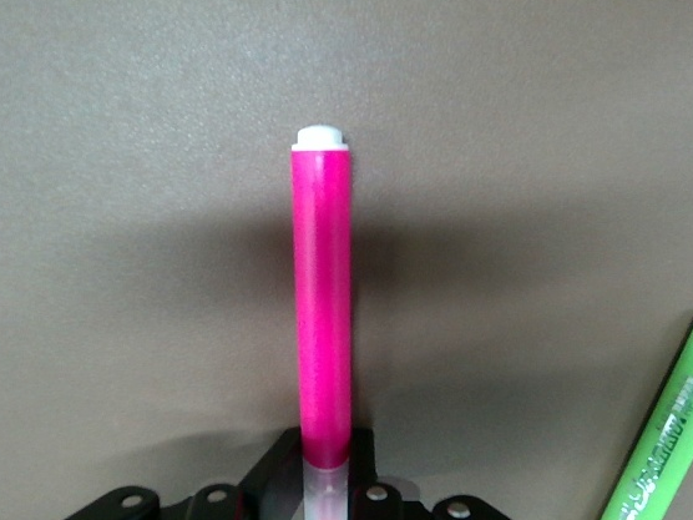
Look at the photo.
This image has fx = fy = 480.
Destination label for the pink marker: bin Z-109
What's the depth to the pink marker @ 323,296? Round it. 13 cm
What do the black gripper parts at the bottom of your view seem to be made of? They seem to be made of plastic, with metal screws or pins in them.
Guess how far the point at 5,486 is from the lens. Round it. 15 cm
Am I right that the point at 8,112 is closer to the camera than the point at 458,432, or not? yep
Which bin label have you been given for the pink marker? The pink marker should go to bin Z-109.
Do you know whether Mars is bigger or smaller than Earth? Mars is smaller than Earth, at roughly half its diameter.
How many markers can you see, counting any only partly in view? Two markers.
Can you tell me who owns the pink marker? No, I can't tell that.
